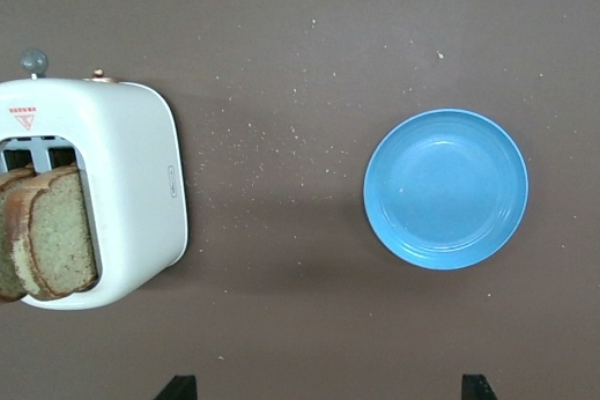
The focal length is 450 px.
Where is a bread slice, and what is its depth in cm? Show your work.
Position in the image: (47, 229)
Edge pixels: (37, 176), (60, 297)
Size in the image = sqrt((60 - 37)**2 + (297 - 176)**2) = 123 px
Real size ~ 10.5 cm
Depth = focal length * real size / size in the image = 450 * 10.5 / 123 = 38.4 cm
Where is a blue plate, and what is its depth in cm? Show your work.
Position in the image: (445, 189)
Edge pixels: (364, 189), (527, 189)
Size in the image = 527 - 364 = 163 px
Real size ~ 19.7 cm
Depth = focal length * real size / size in the image = 450 * 19.7 / 163 = 54.4 cm
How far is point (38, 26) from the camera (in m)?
0.532
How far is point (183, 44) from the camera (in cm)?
53.3
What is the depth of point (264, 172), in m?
0.566
